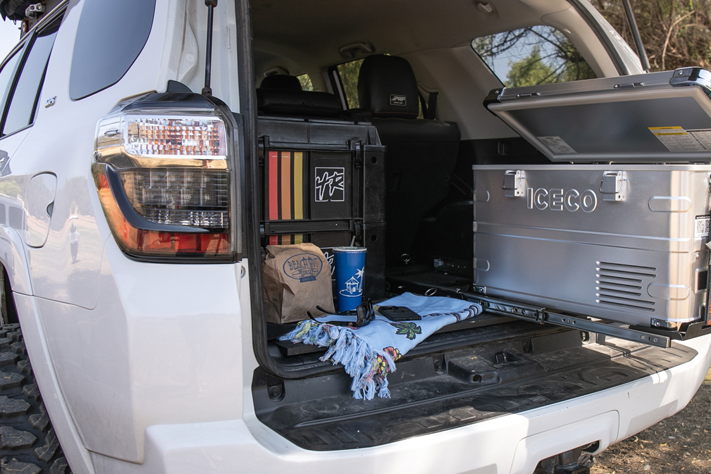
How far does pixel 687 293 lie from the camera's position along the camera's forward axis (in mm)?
2005

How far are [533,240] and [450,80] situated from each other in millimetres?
1788

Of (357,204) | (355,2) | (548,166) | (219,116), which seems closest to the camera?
(219,116)

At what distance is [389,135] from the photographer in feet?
11.4

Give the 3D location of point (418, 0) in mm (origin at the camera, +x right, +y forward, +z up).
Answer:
(328, 3466, 1229)

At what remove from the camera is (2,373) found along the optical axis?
1868mm

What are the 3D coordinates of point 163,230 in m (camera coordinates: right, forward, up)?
(-0.44, 1.52, 0.02)

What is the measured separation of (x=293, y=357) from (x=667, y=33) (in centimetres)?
621

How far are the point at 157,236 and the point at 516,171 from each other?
1436mm

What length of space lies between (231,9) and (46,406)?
118 centimetres

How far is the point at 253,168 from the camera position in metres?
1.66

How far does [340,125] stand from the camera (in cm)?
281

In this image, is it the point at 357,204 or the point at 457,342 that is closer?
the point at 457,342

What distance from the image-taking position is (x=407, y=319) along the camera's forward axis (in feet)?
7.49

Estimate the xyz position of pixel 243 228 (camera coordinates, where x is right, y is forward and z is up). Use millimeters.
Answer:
(-272, 1611, 20)

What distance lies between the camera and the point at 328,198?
270 centimetres

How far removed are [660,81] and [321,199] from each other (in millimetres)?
1294

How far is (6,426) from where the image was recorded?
68.8 inches

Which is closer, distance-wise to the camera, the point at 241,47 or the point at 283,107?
the point at 241,47

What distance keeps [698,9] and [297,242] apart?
19.9ft

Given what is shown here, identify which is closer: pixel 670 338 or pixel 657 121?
pixel 670 338

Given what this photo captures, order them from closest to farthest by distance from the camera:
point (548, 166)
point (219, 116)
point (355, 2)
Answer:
point (219, 116) < point (548, 166) < point (355, 2)

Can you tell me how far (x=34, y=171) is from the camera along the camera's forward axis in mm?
1990
